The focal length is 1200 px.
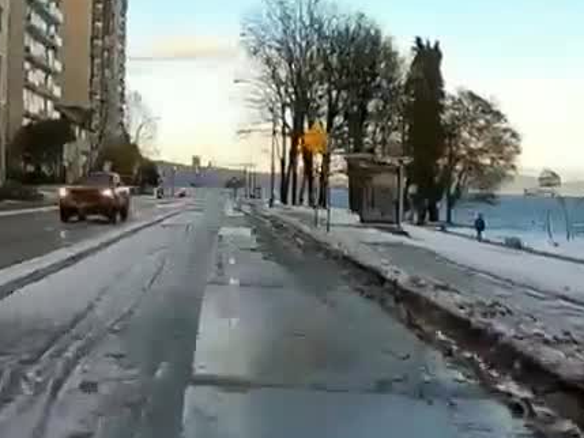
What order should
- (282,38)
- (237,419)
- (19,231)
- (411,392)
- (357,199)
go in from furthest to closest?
(282,38)
(357,199)
(19,231)
(411,392)
(237,419)

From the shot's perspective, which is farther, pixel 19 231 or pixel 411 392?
pixel 19 231

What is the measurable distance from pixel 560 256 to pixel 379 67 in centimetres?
3802

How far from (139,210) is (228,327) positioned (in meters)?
60.1

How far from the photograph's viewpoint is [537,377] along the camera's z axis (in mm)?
11248

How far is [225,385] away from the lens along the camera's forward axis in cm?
999

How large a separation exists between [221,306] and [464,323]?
3.44 meters

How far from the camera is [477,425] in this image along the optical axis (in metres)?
8.99

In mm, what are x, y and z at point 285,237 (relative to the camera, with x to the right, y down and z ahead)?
(-231, 629, 40557)

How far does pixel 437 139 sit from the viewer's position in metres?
77.9

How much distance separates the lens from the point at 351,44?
75258 mm

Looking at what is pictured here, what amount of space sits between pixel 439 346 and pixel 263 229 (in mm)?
34214

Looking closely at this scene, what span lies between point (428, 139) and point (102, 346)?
66810mm

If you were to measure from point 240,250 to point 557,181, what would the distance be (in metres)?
19.8

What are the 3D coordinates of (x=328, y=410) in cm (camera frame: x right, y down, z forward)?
(28, 147, 919)

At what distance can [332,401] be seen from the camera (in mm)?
9546

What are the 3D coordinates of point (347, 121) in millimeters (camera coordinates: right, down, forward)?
(3545, -6170, 76163)

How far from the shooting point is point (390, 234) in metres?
45.9

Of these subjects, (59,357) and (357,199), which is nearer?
(59,357)

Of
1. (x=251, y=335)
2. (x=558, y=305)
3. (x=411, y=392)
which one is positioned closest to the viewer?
(x=411, y=392)

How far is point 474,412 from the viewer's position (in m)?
9.47

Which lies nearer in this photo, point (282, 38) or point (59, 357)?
point (59, 357)

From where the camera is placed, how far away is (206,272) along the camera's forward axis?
2257 centimetres
